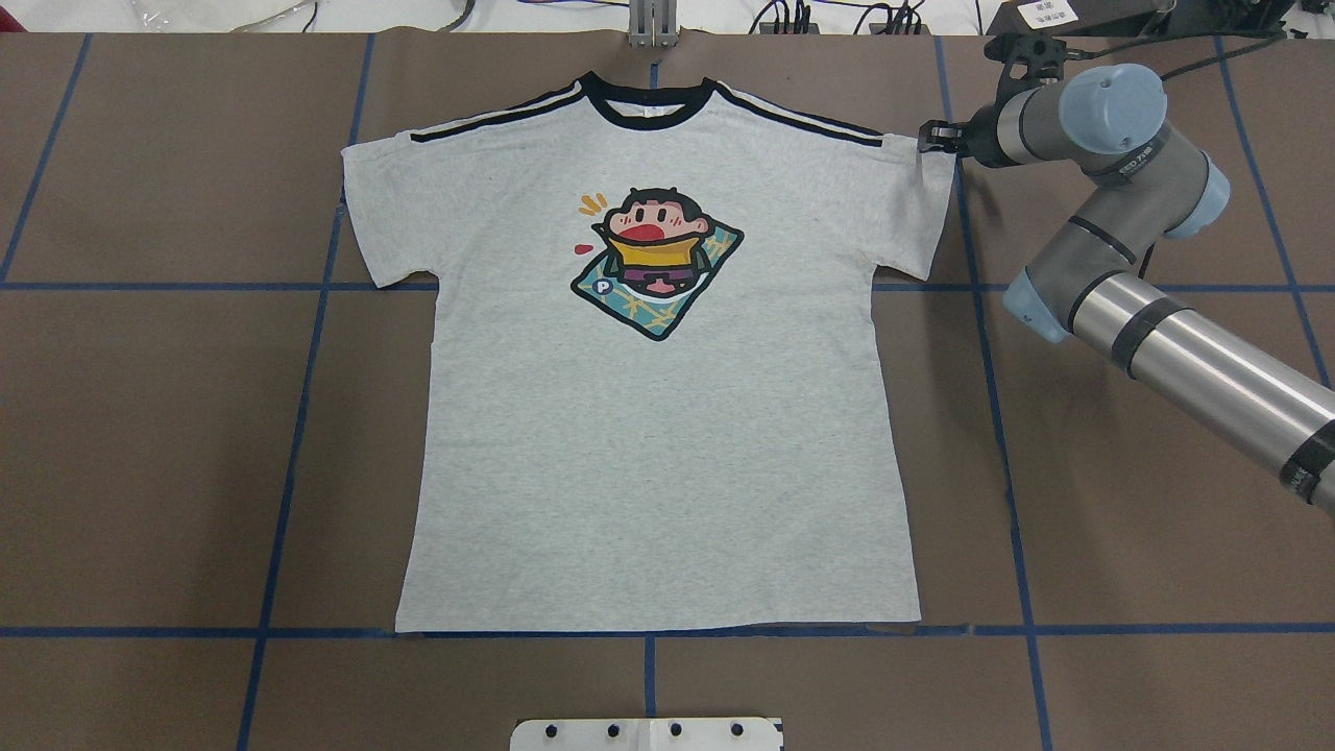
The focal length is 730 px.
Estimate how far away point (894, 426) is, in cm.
83.1
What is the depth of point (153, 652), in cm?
73.9
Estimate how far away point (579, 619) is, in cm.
75.7
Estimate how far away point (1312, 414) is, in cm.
54.0
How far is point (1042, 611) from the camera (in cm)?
76.6
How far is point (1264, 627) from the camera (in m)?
0.765
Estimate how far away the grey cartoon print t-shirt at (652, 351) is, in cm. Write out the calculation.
Real span: about 52.9 cm
Endpoints: (427, 357), (877, 345)
Span in pixels = sqrt((877 - 427)^2 + (357 - 345)^2) = 450 px
Depth = focal length * real span / span in pixels = 730 * 52.9 / 450 = 85.8 cm
